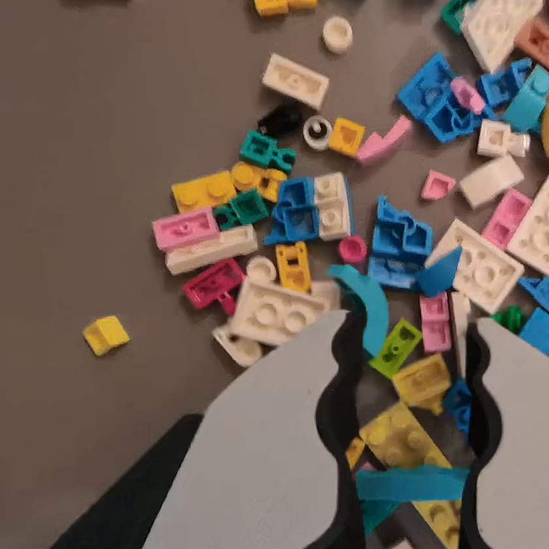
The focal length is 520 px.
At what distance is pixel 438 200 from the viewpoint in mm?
148

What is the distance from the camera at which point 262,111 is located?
16.1cm

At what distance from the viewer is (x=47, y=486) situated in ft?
0.540

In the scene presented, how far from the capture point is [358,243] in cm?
14.8

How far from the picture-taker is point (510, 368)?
94 mm

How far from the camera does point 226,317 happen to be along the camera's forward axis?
0.519ft

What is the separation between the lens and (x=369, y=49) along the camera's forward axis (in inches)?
6.12

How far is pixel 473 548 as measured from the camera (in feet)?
0.198

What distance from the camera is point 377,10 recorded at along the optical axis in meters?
0.156
